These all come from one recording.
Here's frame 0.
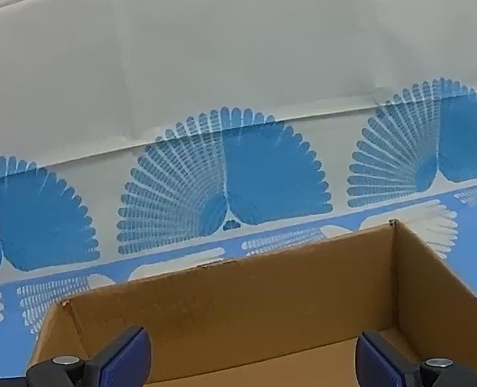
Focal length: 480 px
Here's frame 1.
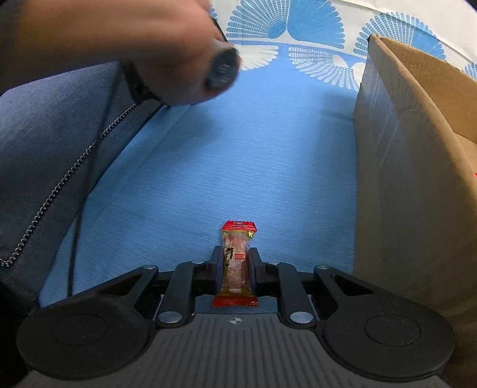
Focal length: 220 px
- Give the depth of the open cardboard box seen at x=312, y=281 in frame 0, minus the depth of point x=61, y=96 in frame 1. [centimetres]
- 20.8 cm
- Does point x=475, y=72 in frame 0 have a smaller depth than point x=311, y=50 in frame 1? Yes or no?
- no
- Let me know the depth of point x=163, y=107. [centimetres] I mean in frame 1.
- approximately 33.9 cm
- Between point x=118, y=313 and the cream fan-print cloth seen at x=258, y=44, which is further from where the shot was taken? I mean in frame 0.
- the cream fan-print cloth seen at x=258, y=44
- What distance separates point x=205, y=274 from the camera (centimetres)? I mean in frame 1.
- approximately 9.4 cm
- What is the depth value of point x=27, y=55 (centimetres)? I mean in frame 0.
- approximately 56.0 cm
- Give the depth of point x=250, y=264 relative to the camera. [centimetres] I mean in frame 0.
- approximately 36.3 cm
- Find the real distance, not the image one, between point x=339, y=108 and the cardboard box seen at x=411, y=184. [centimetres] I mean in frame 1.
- approximately 24.9 cm
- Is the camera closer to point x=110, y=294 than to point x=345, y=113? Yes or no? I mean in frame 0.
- yes
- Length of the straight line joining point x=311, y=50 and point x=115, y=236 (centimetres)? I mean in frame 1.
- approximately 51.7 cm
